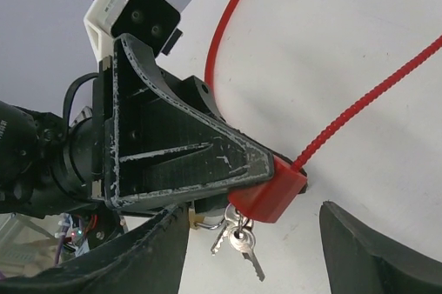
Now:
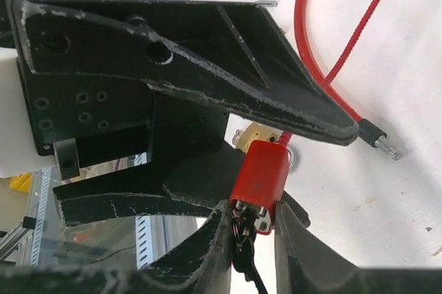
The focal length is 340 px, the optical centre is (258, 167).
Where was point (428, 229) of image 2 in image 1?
hidden
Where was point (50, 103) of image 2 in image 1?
moved
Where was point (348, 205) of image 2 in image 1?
[278, 236]
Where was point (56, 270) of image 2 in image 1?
on the gripper
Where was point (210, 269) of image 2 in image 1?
on the gripper
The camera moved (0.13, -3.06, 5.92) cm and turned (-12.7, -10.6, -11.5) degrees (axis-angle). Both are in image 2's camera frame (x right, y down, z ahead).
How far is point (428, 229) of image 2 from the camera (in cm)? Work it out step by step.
Same point in image 1: hidden, so can't triangulate
Depth by eye ~ 25.4 cm
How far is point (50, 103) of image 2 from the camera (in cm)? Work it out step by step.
Same point in image 1: it moved, so can't triangulate
Depth by eye ~ 13.6 cm
